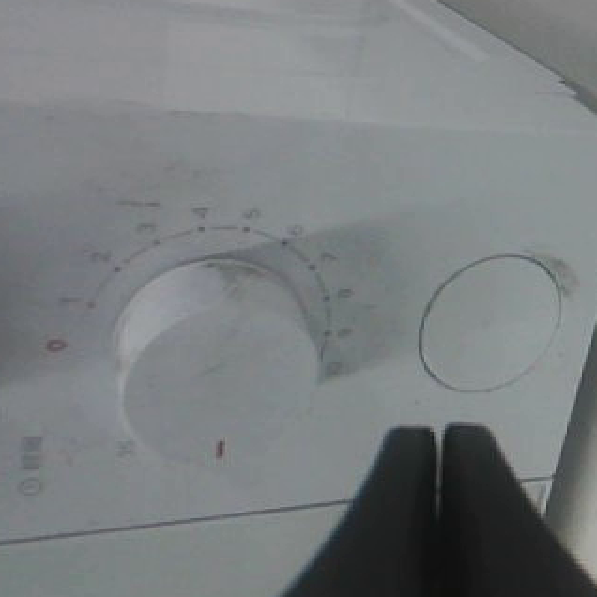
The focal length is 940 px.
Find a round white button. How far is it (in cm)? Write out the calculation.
Position in the image: (490, 323)
Edges: (436, 377), (545, 268)
Span in pixels = √((545 − 436)² + (377 − 268)²) = 154 px
Actual span ≈ 3.5 cm
Depth = focal length × actual span ÷ span in pixels = 940 × 3.5 ÷ 154 = 21.4 cm
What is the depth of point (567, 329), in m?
0.221
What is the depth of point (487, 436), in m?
0.115
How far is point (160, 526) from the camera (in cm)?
20.5
